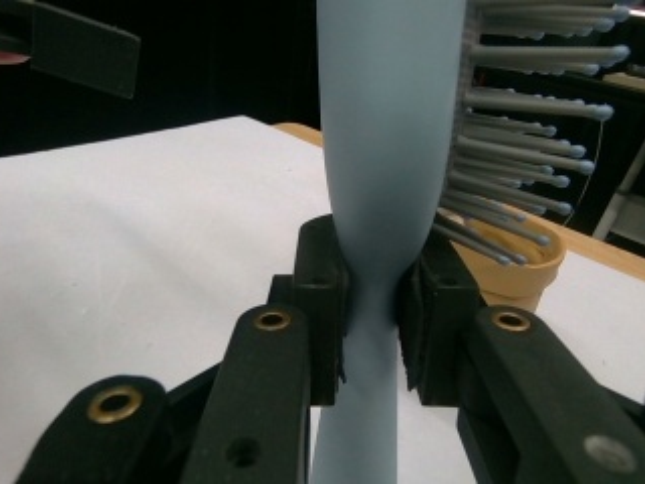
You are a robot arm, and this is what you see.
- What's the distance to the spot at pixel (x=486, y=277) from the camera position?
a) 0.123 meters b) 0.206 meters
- b) 0.206 meters
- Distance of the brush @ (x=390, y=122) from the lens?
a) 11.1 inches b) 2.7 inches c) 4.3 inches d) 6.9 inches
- b) 2.7 inches
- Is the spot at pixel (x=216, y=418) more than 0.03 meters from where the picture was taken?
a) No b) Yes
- b) Yes
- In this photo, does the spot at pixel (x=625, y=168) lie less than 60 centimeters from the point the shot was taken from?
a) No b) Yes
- a) No
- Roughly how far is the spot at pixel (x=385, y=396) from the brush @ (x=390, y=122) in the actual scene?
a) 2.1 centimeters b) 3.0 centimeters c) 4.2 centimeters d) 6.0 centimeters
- d) 6.0 centimeters
